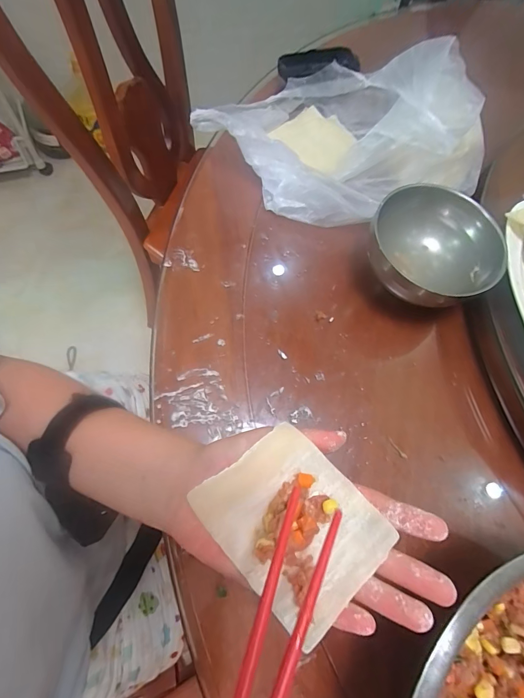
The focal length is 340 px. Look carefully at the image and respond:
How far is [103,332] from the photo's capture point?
1030mm

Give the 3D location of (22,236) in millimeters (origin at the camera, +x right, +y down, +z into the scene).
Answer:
(-671, -316, 955)

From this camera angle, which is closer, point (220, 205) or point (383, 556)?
point (383, 556)

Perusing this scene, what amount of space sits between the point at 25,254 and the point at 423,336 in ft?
3.507

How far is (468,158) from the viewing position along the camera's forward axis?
0.343 metres

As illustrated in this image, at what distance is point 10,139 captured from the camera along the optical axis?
91.4 centimetres

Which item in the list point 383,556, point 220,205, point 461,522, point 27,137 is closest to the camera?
point 383,556

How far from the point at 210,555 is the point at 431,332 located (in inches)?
11.02

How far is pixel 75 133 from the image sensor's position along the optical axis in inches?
17.91

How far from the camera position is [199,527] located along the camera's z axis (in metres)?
0.188

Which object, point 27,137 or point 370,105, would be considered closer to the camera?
point 370,105

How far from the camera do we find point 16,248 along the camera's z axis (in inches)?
37.48

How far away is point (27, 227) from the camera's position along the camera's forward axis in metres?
0.956

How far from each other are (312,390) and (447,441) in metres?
0.128

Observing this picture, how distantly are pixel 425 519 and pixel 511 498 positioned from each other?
0.158m

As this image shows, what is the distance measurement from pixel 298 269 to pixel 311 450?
0.206m

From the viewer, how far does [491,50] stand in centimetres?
60.1

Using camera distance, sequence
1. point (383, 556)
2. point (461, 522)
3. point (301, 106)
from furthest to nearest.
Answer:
point (301, 106) → point (461, 522) → point (383, 556)

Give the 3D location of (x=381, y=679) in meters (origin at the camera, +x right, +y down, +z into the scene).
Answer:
(0.080, 0.220, 0.227)

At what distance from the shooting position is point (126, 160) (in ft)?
1.992

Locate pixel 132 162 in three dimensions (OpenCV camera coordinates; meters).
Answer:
(-0.235, -0.338, 0.618)

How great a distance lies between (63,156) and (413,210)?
1.121 metres

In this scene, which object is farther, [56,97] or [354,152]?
[56,97]
